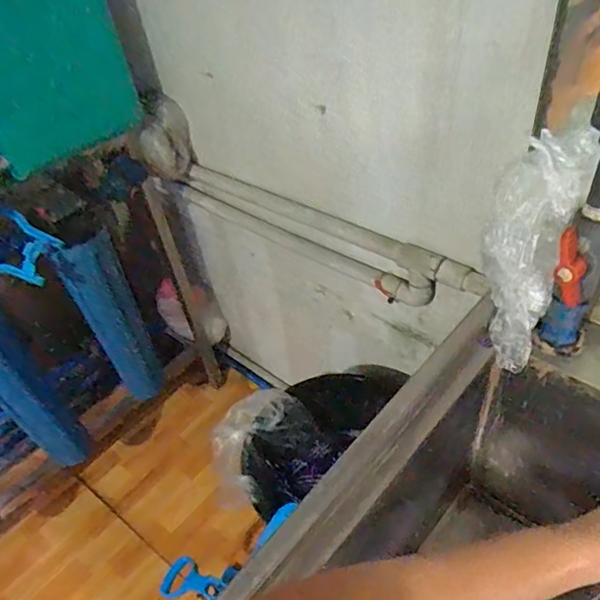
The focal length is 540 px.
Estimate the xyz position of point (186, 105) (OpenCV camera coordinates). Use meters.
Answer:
(-0.221, -0.375, 1.162)

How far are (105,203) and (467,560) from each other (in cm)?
115.6

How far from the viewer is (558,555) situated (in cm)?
30.6

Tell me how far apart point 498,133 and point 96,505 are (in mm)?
1338

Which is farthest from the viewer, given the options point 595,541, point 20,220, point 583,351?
point 20,220

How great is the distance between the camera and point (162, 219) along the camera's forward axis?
1365mm

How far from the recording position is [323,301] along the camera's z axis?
1.232 m

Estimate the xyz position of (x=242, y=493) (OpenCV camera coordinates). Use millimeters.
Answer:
(-103, 350, 930)

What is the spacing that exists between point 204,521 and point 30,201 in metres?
0.886

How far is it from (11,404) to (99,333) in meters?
0.250

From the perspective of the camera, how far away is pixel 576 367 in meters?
0.691

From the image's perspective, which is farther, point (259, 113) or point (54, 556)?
point (54, 556)

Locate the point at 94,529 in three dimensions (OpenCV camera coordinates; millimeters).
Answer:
(-546, 613, 1387)

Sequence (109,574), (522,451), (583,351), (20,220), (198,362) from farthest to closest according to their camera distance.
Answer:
1. (198,362)
2. (109,574)
3. (20,220)
4. (522,451)
5. (583,351)

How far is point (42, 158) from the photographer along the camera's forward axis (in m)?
1.069

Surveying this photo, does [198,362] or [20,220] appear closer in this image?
[20,220]

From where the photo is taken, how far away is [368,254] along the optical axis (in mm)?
1022

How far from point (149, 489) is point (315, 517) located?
1.105 meters

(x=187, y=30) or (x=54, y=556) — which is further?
(x=54, y=556)

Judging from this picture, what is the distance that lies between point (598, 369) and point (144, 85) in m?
0.978

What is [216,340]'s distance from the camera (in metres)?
1.628

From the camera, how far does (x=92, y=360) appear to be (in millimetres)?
1434

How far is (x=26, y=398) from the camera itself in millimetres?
1276
